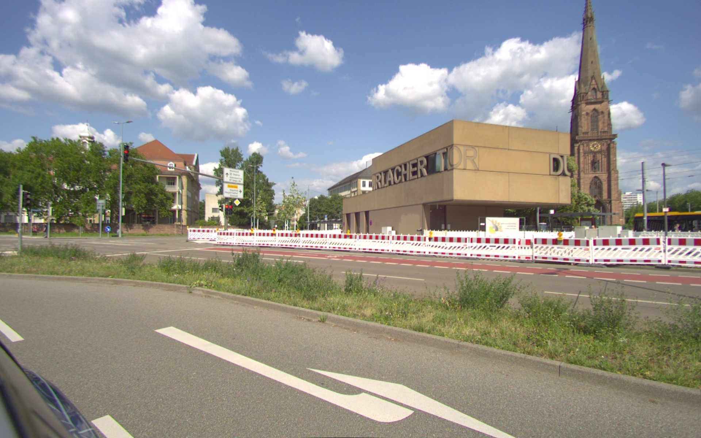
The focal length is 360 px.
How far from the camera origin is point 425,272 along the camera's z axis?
38.6ft

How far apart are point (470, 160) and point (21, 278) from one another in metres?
20.9

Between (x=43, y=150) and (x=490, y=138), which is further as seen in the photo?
(x=43, y=150)

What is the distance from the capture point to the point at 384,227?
3082cm

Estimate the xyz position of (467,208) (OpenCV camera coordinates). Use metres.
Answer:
(8.68, -0.66, 25.83)

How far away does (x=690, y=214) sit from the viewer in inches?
1188

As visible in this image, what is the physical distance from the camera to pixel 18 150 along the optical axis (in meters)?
69.4

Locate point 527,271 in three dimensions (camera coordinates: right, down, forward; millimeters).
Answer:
(6147, 1740, 12276)

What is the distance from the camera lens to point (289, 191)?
3299 cm

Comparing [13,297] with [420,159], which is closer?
[13,297]

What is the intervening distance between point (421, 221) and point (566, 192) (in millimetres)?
9620

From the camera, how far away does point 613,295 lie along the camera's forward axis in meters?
7.93

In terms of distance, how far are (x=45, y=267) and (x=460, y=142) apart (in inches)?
794

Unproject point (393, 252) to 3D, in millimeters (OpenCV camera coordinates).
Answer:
(2641, 1862, 19862)

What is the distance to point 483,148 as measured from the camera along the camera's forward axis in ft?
72.8

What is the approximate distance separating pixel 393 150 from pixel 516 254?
1314 cm

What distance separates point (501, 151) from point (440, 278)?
1491cm

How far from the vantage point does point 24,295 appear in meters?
7.72

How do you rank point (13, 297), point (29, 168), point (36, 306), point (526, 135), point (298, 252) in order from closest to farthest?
point (36, 306), point (13, 297), point (298, 252), point (526, 135), point (29, 168)

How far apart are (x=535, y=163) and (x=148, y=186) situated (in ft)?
247

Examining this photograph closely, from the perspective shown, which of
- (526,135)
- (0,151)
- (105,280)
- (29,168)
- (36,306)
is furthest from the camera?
(0,151)

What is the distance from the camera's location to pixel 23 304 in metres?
6.72

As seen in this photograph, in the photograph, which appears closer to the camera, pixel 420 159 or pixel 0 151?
pixel 420 159
